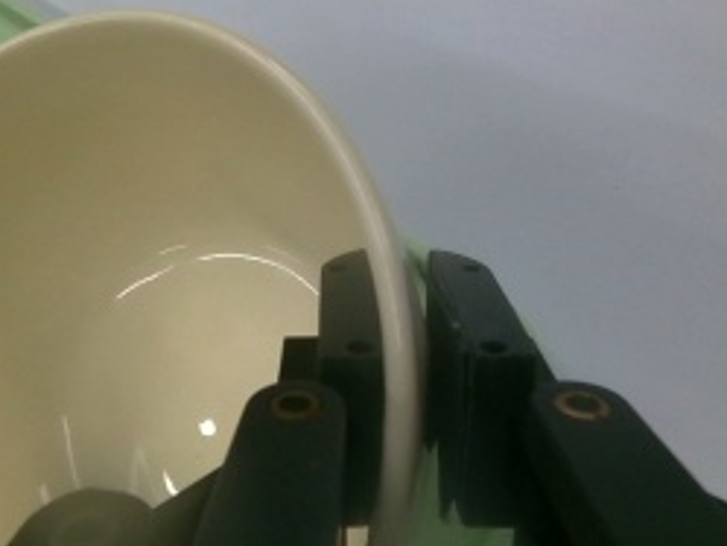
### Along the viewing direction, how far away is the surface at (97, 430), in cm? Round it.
About 15 centimetres.

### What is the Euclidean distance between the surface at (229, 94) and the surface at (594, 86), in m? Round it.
About 0.11 metres.

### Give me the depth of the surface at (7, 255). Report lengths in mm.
About 155 millimetres.

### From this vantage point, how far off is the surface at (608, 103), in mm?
About 165 millimetres.

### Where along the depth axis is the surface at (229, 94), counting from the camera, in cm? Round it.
About 11 centimetres.

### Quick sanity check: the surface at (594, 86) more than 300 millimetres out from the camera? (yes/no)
No.

